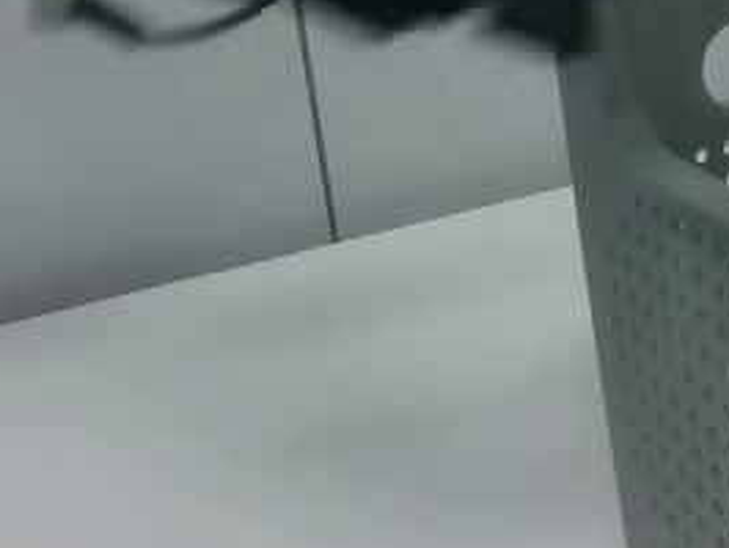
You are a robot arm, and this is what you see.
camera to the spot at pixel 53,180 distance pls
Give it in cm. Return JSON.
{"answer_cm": 81.3}
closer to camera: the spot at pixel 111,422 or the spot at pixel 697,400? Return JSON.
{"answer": "spot at pixel 697,400"}
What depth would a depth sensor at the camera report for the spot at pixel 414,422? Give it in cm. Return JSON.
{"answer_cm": 64.2}
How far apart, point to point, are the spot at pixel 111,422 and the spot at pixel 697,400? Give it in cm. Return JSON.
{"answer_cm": 32.1}
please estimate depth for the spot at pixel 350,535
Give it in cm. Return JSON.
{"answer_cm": 57.6}
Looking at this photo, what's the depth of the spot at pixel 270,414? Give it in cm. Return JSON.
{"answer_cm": 66.5}
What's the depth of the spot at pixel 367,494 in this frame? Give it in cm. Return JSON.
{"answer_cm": 59.9}
